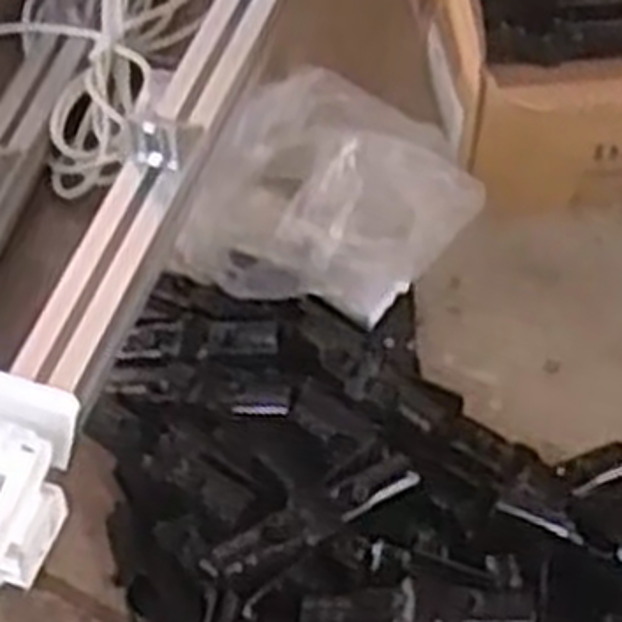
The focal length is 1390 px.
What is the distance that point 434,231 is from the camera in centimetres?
93.1

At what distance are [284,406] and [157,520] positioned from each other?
0.112 m

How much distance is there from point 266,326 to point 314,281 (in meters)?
0.045

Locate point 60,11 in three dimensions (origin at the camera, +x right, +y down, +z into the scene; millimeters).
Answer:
(-203, -242, 1135)

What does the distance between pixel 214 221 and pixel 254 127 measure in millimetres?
76

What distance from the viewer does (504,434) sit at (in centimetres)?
93.7

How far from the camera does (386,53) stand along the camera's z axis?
1.206 meters

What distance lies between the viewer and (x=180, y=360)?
0.946 meters

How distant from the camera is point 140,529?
2.867 feet

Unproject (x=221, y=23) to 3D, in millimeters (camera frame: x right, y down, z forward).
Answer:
(-64, -204, 1002)

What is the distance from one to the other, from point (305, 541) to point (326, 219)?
23.1 centimetres

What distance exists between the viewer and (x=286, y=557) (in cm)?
79.3

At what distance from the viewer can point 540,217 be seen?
106.1cm

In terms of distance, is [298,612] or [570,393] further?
[570,393]

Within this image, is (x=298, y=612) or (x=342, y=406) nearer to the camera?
(x=298, y=612)

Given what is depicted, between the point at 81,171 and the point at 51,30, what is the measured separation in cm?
13.6

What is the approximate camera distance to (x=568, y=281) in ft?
3.369

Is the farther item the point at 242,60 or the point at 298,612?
the point at 242,60

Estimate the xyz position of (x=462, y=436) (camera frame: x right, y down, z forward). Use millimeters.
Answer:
(99, 82, 909)

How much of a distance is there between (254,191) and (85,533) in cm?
26.8

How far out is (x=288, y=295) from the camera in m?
0.958
